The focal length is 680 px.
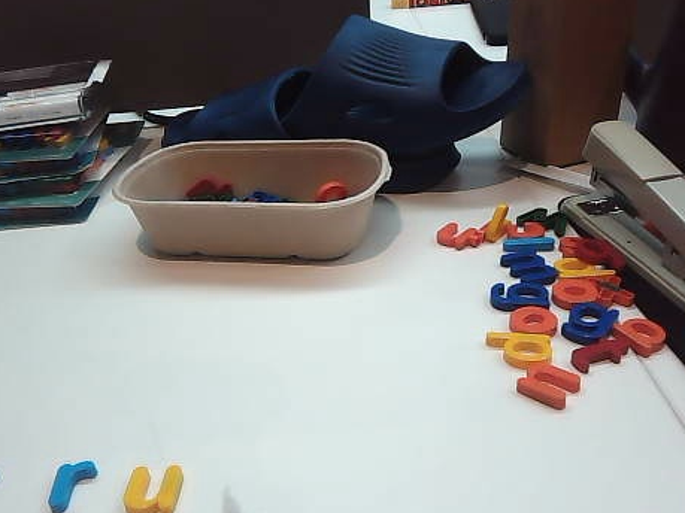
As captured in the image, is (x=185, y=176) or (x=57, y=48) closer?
(x=185, y=176)

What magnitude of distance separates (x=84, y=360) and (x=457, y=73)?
13.84 inches

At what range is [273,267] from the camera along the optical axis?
0.45 m

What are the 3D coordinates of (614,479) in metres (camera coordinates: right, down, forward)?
(0.112, 0.092, 0.284)

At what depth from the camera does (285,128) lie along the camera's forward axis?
54.2cm

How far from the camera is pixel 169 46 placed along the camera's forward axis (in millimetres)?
682

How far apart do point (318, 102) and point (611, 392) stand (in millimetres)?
305

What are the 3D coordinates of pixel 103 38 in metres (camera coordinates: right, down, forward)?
(-0.237, -0.217, 0.673)

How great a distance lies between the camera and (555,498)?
0.28 meters

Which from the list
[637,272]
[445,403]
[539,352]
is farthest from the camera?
[637,272]

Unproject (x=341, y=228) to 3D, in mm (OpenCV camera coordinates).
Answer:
(-1, -18, 435)

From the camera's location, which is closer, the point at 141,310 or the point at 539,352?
the point at 539,352

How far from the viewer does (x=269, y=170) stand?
1.727ft

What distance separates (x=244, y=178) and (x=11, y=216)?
19.8 centimetres

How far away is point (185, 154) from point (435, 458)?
32.7 centimetres

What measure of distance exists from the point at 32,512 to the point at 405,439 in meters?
0.17

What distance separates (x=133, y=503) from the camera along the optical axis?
280mm

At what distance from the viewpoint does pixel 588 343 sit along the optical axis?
0.36 meters

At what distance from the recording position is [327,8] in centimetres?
67.4

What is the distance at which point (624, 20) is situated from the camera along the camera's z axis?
0.52 m

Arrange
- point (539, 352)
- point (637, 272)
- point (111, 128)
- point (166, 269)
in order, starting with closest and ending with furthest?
point (539, 352) < point (637, 272) < point (166, 269) < point (111, 128)

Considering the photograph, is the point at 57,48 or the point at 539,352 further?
the point at 57,48

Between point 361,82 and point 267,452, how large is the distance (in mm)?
301
